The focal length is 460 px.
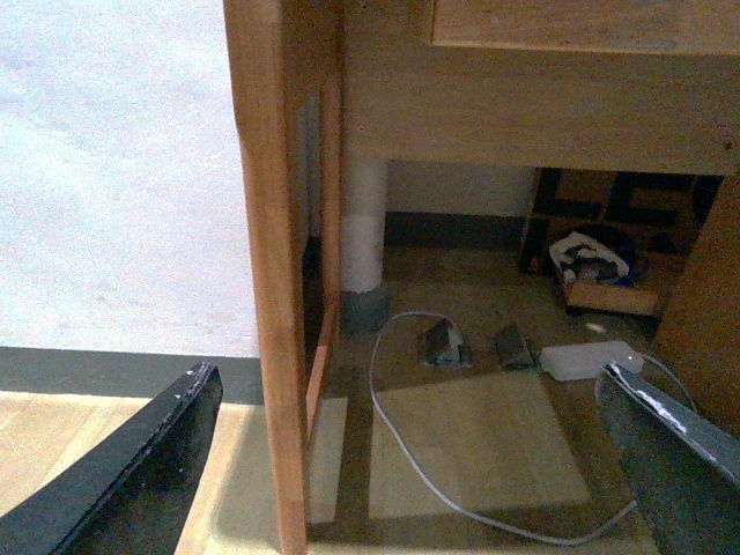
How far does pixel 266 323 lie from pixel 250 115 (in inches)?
6.94

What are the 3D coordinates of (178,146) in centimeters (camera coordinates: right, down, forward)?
(-25.4, -18.3, 61.1)

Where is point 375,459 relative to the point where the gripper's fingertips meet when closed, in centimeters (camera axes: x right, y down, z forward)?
(0.0, 26.4, 64.9)

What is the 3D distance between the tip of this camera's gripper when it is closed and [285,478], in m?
0.460

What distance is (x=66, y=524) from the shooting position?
60 mm

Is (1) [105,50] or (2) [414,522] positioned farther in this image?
(2) [414,522]

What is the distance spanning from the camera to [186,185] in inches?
25.19

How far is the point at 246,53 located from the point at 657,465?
0.996 ft

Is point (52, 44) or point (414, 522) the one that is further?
point (414, 522)

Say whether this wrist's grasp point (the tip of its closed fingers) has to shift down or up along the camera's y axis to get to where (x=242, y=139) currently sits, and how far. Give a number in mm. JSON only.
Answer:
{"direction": "up", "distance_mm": 120}

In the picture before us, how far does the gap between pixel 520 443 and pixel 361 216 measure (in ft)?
1.641

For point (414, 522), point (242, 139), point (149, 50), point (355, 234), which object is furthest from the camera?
point (355, 234)

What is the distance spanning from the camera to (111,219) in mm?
671

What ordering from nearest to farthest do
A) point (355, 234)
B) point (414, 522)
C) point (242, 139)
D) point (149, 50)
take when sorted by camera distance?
point (242, 139) < point (149, 50) < point (414, 522) < point (355, 234)

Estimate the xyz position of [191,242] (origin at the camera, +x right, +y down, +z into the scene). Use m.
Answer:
(-0.267, -0.063, 0.690)

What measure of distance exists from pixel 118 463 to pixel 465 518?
70.4 cm

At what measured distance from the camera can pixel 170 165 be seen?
24.59 inches

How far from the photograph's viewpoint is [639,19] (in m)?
0.257

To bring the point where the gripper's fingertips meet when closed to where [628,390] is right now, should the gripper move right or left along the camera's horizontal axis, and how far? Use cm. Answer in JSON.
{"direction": "right", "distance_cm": 4.1}

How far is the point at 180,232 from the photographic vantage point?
26.84 inches

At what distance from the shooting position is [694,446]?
74 mm

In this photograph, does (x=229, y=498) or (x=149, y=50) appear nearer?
(x=149, y=50)

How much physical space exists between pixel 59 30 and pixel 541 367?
36.59 inches

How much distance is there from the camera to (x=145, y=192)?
2.121 feet

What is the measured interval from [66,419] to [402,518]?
24.26 inches

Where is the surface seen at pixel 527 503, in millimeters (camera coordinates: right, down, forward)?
(240, 333, 696)

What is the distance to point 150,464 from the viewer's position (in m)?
0.074
